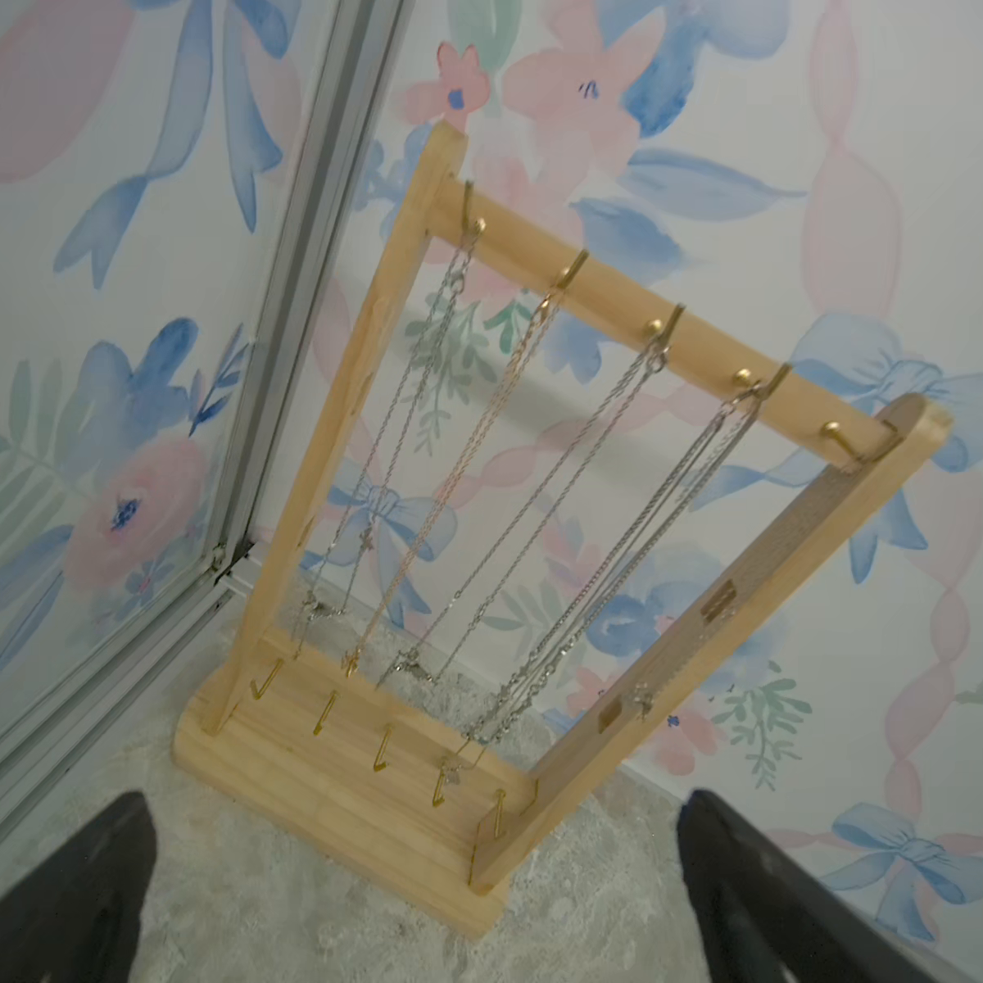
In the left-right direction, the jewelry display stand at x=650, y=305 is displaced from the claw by 9 cm right.
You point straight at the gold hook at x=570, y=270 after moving 6 cm right and 6 cm up.
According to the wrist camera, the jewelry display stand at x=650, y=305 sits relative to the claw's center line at 5 cm up.
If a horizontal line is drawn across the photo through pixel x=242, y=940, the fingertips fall above it.
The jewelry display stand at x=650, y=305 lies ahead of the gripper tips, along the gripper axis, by 17 cm.
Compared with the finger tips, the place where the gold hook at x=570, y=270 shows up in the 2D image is higher.
